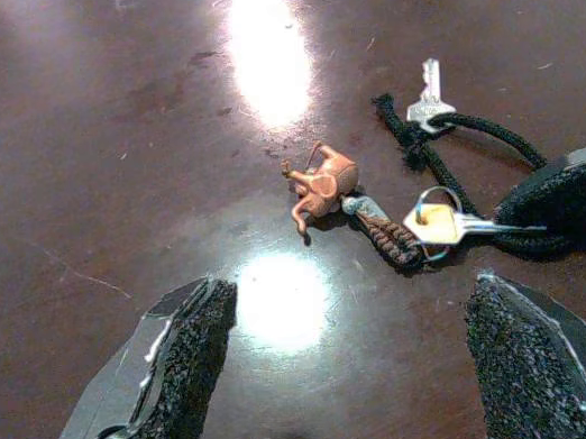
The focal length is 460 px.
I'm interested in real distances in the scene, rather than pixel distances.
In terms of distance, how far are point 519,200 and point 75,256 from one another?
0.587 feet

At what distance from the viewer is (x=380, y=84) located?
23.5cm

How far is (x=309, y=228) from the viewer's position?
0.612 ft

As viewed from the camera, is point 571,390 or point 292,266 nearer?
point 571,390

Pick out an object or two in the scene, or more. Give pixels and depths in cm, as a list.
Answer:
- small orange animal-shaped charm [320,182]: 18.3 cm

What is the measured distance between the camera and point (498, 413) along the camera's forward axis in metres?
0.089

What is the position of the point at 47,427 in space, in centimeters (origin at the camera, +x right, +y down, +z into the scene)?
(-8.4, 7.1, 15.4)

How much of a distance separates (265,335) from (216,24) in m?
0.206

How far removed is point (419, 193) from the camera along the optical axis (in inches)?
7.37

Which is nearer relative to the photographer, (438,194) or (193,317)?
(193,317)

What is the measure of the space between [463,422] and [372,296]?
0.163 feet

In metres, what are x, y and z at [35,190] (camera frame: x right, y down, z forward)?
(-0.126, -0.014, 0.225)

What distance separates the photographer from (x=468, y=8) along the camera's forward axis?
0.266 metres

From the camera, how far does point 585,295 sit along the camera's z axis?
15.3 centimetres

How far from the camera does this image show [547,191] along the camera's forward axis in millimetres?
152

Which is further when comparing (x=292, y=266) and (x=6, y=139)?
(x=6, y=139)

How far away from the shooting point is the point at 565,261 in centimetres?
16.2

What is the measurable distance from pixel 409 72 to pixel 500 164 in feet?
0.254
